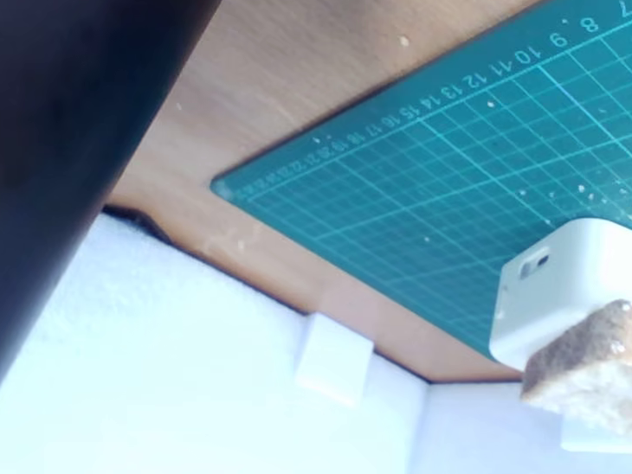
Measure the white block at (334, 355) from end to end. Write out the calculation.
Actual size ≈ 6.5 cm
Endpoints: (325, 394), (342, 325)
Apparent size = √((342 − 325)² + (394 − 325)²) = 71 px
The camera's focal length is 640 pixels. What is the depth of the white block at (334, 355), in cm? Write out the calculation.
Depth = focal length × actual size ÷ apparent size = 640 × 6.5 ÷ 71 = 58.6 cm
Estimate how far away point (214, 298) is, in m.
0.567
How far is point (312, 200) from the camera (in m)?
0.435
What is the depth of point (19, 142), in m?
0.149
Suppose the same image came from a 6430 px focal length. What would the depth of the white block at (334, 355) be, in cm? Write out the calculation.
Depth = focal length × actual size ÷ apparent size = 6430 × 6.5 ÷ 71 = 588.7 cm
